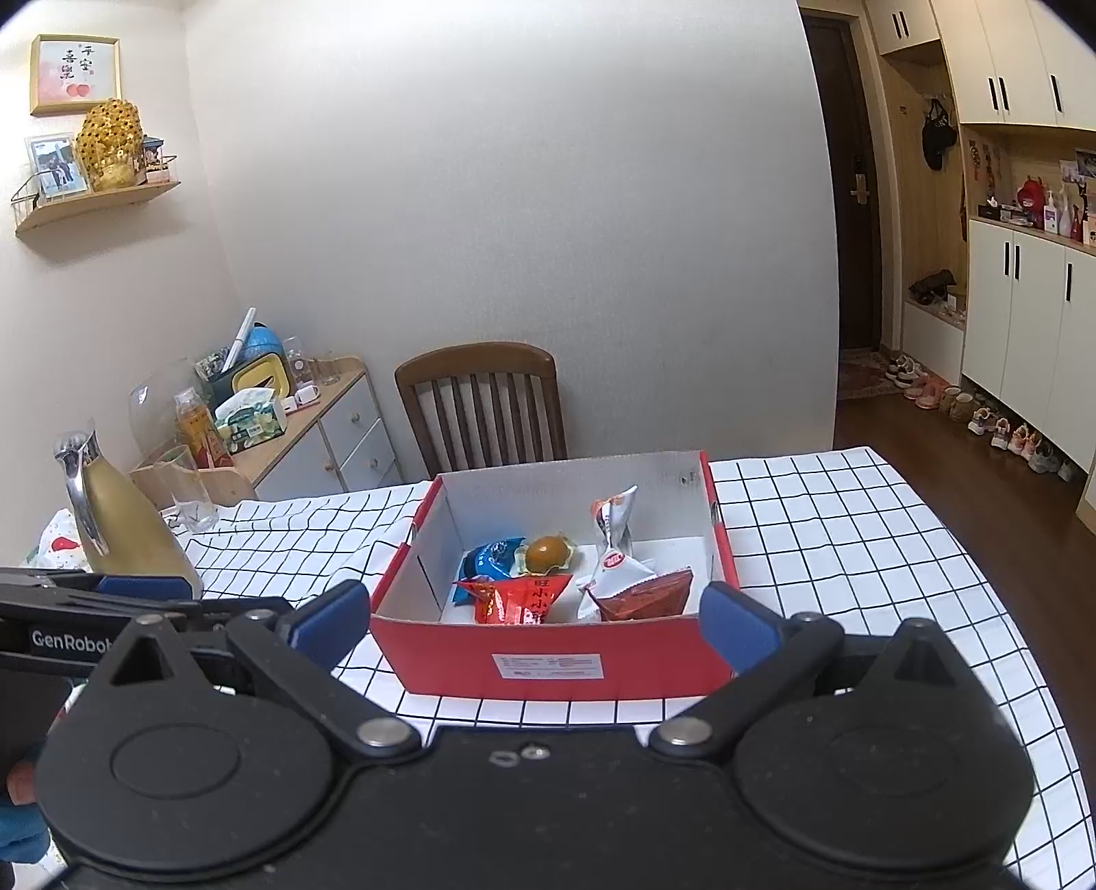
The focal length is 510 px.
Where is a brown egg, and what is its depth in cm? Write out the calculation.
Pixel: (546, 554)
Opposite edges: (525, 562), (569, 545)
Apparent size = √((569 − 525)² + (562 − 545)²) = 47 px
Real size ≈ 4.8 cm
Depth = focal length × real size ÷ apparent size = 510 × 4.8 ÷ 47 = 52.1 cm
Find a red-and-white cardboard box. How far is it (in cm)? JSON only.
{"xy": [470, 508], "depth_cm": 54.4}
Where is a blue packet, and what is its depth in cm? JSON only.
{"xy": [492, 561], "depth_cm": 50.3}
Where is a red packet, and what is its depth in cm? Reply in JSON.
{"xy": [519, 600], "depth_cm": 41.3}
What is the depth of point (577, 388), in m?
1.301
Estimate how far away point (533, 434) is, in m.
1.290
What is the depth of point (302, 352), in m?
1.297
